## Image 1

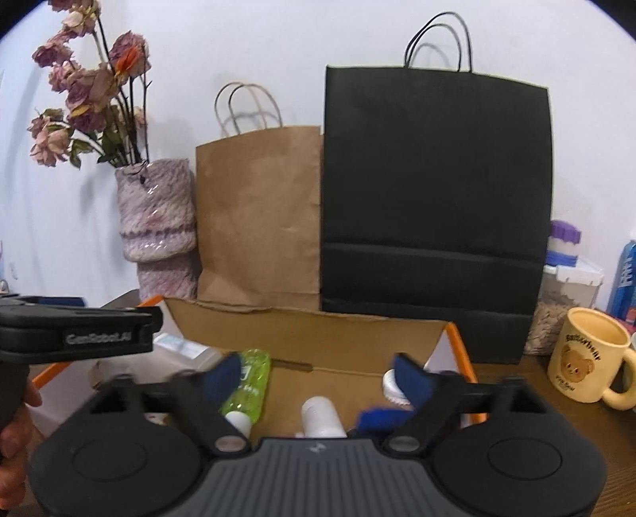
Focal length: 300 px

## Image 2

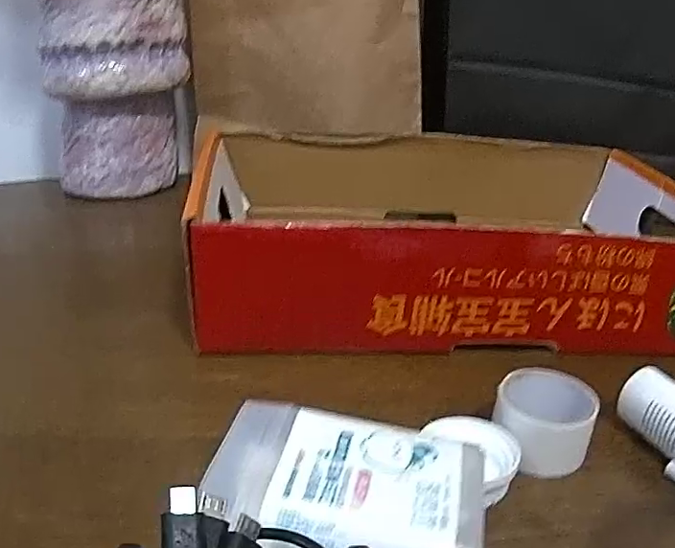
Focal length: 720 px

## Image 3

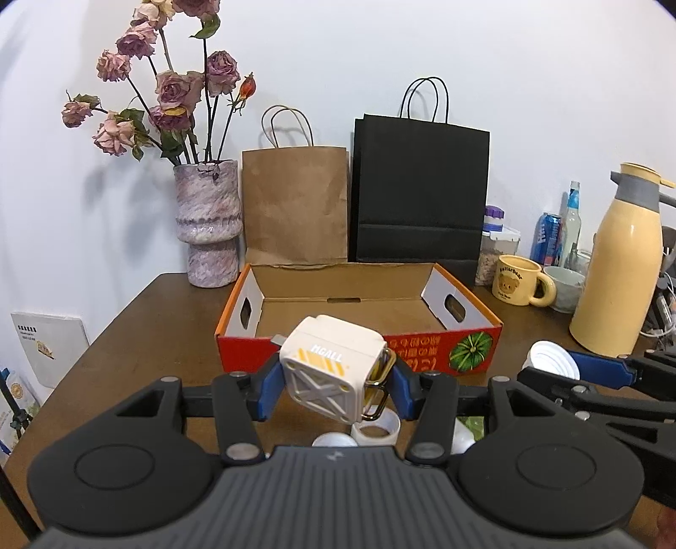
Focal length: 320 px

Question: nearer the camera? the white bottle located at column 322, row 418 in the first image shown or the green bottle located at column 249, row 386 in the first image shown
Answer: The white bottle is closer to the camera.

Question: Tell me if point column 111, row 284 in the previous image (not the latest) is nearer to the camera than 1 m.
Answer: yes

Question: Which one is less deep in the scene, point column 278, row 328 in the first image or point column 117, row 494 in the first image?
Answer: Point column 117, row 494 in the first image.

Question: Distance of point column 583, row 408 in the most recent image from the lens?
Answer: Estimated at 0.104 m.

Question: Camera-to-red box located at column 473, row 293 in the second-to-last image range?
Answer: Its depth is about 0.357 m.

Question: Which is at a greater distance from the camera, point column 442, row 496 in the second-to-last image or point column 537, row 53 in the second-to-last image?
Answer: Point column 537, row 53 in the second-to-last image is the more distant one.

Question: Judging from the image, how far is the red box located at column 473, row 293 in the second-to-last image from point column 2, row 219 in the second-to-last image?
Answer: It's about 0.410 m.

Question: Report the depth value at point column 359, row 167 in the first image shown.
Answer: Point column 359, row 167 in the first image shown sits about 0.283 m away.

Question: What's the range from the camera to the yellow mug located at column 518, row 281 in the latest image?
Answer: It's roughly 0.541 m from the lens.

